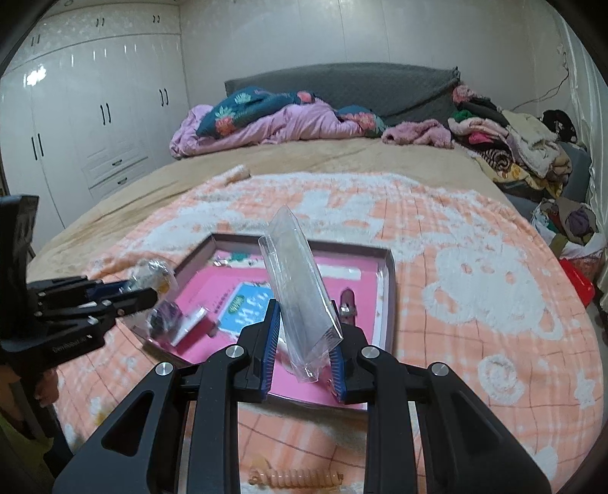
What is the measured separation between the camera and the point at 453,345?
20.6 cm

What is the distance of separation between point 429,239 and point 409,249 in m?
0.058

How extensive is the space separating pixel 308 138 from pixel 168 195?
90.0cm

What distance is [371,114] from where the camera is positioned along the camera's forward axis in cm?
121.7

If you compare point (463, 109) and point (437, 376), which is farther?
point (463, 109)

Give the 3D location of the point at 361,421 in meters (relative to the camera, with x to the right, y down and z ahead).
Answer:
(0.054, 0.155, 0.163)

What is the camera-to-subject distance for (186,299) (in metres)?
0.312

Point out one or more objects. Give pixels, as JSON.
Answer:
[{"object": "clear plastic case", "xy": [300, 289]}]

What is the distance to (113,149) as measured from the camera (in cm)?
155.0

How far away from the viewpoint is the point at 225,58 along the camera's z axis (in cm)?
180.0

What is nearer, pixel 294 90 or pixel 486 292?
pixel 486 292

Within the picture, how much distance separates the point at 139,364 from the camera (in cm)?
21.8

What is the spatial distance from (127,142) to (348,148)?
216.1 cm

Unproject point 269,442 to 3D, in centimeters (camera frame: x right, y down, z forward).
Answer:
(-2.9, 17.2, 15.4)

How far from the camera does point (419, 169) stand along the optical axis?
2.424 ft

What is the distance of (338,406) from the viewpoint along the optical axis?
151 millimetres

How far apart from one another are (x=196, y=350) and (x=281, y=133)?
1.370 m

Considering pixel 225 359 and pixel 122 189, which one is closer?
pixel 225 359
